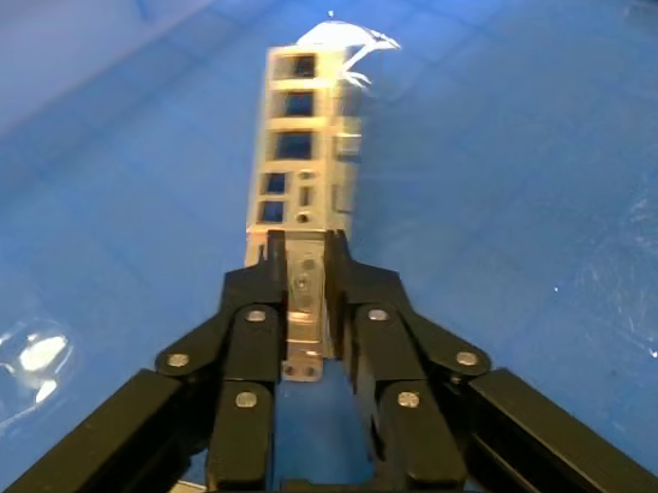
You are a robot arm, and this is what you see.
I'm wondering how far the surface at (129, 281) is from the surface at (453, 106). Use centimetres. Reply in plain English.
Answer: Somewhere around 15cm.
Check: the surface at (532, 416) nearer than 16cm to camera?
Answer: yes
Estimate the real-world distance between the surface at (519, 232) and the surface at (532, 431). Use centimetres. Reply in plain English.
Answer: Around 12cm, point to point.
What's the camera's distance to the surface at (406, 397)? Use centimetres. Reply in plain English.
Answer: Depth: 10cm.
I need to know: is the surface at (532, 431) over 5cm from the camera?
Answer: yes
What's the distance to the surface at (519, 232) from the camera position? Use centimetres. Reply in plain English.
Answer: Maybe 20cm.
